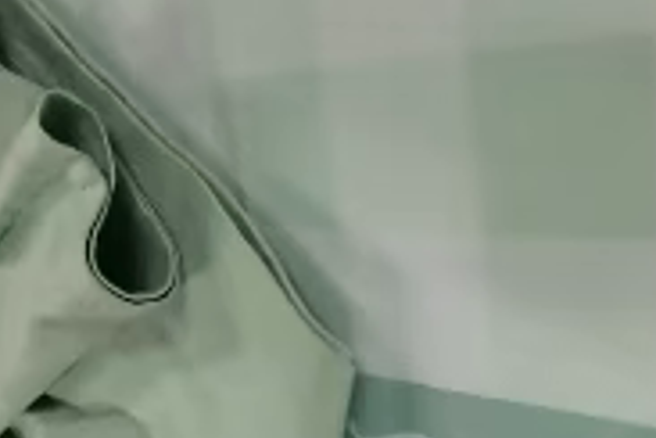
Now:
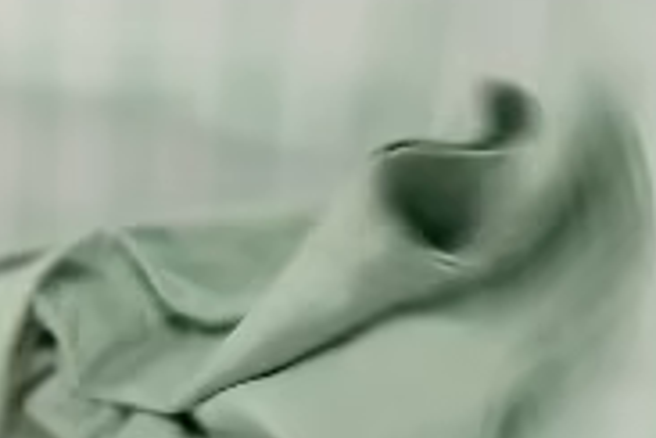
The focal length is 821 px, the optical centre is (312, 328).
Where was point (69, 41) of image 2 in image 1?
out of view
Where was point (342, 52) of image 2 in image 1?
out of view
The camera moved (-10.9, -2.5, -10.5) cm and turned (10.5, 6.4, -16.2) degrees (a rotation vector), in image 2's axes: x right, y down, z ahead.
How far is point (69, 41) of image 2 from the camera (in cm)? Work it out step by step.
Same point in image 1: out of view, so can't triangulate
Depth ≈ 46.9 cm
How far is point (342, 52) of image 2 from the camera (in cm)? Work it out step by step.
Same point in image 1: out of view, so can't triangulate
Depth ≈ 36.1 cm
